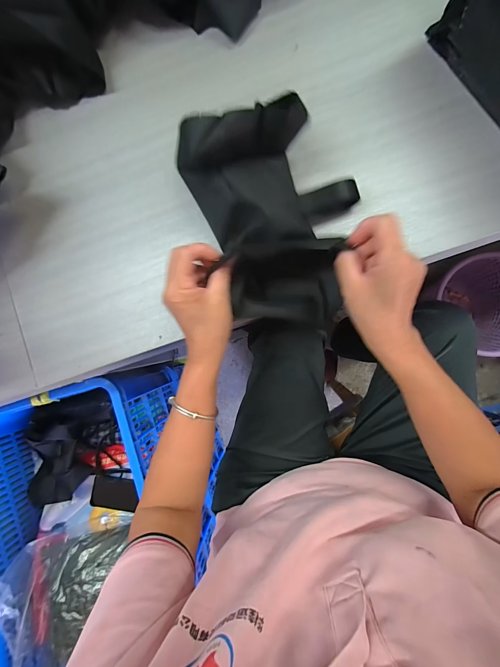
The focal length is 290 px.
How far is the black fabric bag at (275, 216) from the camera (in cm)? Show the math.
Opposite edges: (240, 109), (324, 331)
Physical span ~ 27.6 cm
Span in pixels = sqrt((324 - 240)**2 + (331 - 109)**2) = 237 px
Distance from the camera = focal length * physical span / span in pixels = 290 * 27.6 / 237 = 33.8 cm
